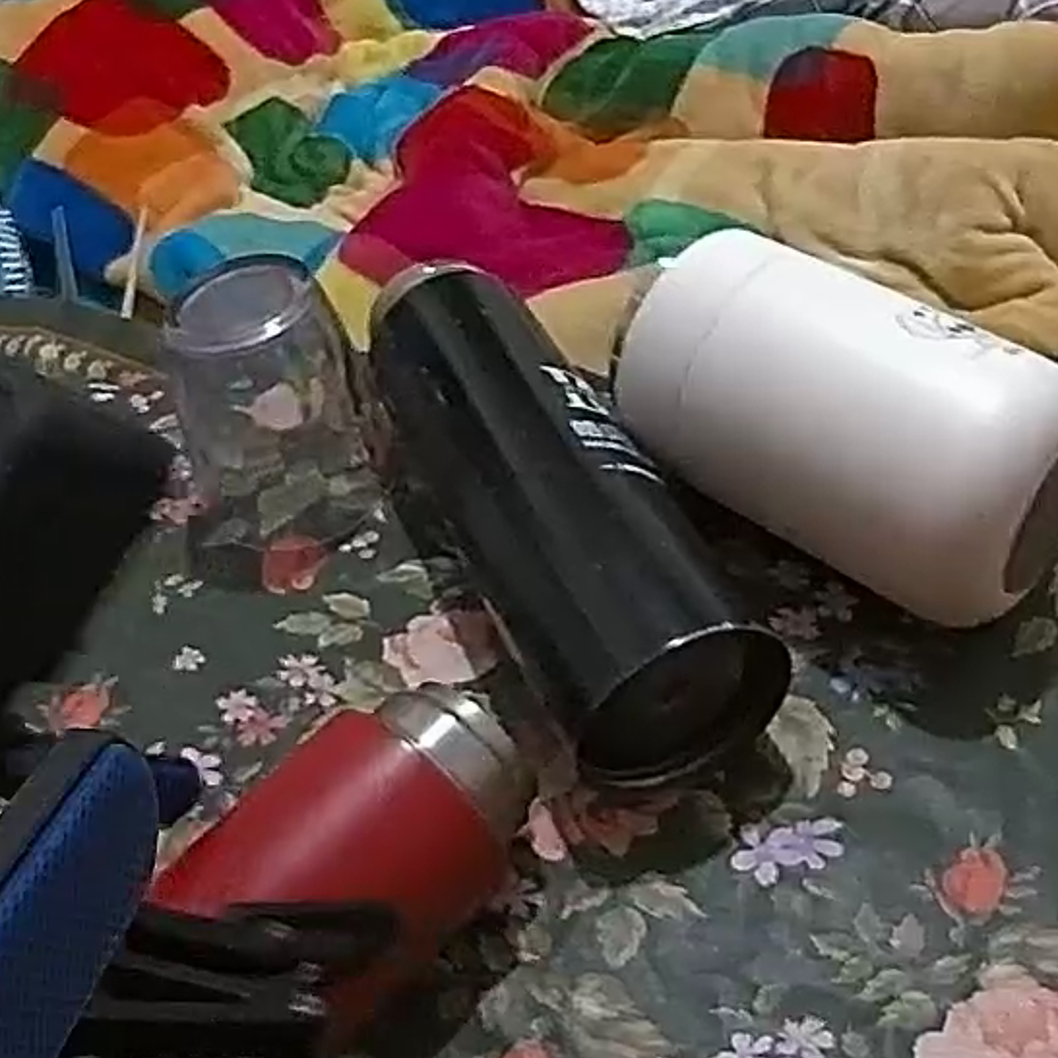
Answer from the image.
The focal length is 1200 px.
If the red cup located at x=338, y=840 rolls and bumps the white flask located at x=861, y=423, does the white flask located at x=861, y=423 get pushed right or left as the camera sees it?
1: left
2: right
2: right
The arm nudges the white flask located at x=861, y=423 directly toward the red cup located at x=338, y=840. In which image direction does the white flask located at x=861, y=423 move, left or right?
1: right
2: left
2: left
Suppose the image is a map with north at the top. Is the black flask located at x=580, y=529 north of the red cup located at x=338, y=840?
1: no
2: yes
2: yes
